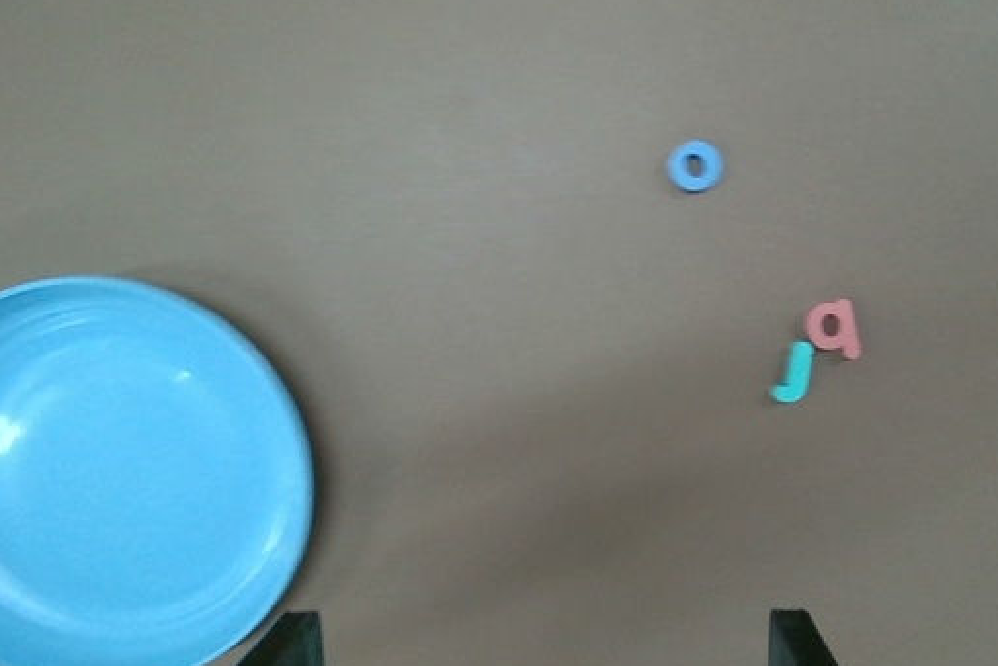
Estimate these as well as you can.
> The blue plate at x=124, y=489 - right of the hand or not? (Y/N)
N.
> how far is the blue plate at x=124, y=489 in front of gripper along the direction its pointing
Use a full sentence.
The axial distance from the jaws to the blue plate at x=124, y=489 is 20.4 centimeters.
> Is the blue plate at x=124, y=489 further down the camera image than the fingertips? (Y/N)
N.
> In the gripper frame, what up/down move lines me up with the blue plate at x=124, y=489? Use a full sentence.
The up/down offset of the blue plate at x=124, y=489 from the tool axis, in the tool frame, is 2.9 centimeters down.
